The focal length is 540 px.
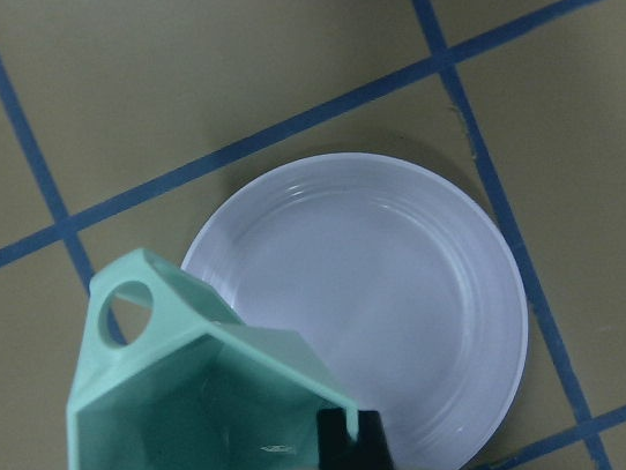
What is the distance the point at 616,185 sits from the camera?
31.5 centimetres

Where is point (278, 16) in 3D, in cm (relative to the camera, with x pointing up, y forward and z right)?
(12.5, 31.0, -2.0)

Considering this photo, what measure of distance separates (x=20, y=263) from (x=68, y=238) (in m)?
0.034

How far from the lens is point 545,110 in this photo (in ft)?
1.025

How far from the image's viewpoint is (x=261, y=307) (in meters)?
0.316

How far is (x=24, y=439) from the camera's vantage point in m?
0.329

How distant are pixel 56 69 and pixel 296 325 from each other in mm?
205

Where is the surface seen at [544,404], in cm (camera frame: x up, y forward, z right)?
(-10.4, 32.5, 14.1)

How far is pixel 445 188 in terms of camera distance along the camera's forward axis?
29.5 centimetres

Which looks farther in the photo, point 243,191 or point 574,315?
point 574,315

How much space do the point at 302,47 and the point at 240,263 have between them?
0.129 m

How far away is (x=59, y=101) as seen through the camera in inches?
12.35

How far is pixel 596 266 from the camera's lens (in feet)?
1.046

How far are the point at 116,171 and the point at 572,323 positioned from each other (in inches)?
11.29

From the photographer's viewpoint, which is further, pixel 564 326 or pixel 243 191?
pixel 564 326

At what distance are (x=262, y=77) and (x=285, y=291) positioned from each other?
0.125 meters

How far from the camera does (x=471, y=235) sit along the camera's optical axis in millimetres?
303

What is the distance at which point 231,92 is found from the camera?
31.3 cm

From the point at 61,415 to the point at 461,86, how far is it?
1.026 ft

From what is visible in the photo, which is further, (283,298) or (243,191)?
(283,298)

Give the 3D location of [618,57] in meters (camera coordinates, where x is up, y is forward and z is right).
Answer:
(0.102, 0.310, 0.174)
